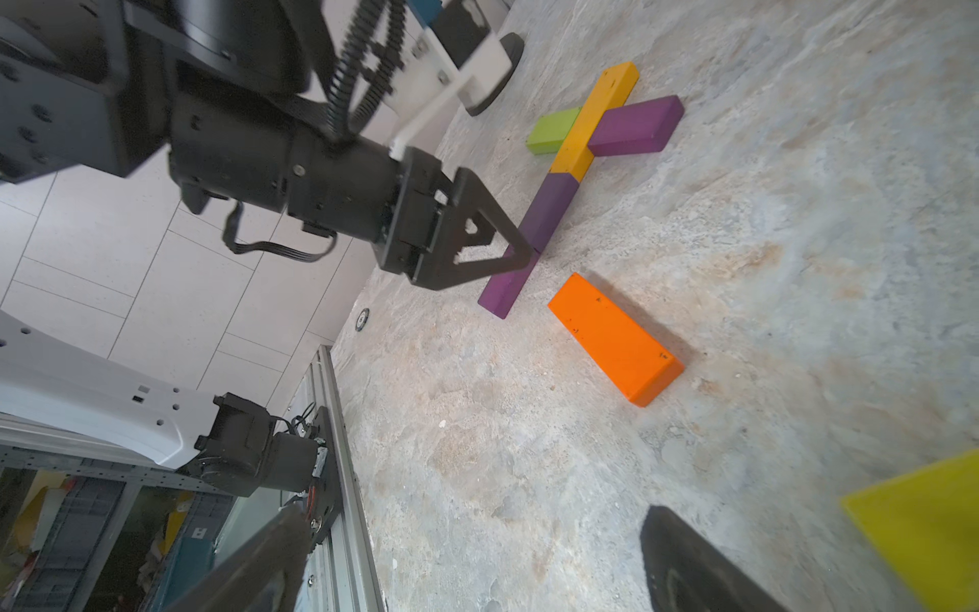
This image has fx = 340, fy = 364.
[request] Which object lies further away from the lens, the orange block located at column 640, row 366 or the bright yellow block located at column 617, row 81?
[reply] The bright yellow block.
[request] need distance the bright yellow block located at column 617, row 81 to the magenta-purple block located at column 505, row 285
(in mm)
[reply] Roughly 176 mm in a straight line.
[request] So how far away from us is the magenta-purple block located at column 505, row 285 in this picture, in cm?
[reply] It's roughly 28.7 cm from the lens.
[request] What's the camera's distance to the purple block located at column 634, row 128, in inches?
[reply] It's 9.5 in away.
